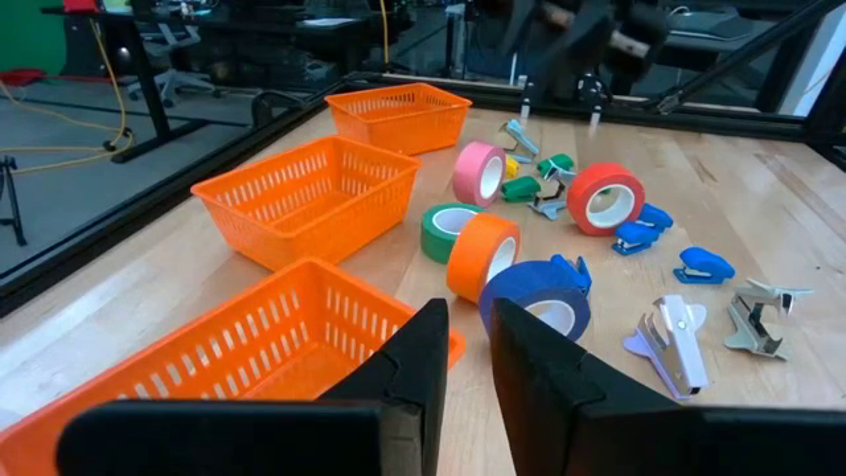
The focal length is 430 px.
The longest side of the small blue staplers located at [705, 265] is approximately 3.8 cm.
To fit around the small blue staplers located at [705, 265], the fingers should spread 2.7 cm.
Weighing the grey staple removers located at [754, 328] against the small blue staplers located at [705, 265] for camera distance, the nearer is the grey staple removers.
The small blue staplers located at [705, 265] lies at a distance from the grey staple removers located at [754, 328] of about 6.1 cm.
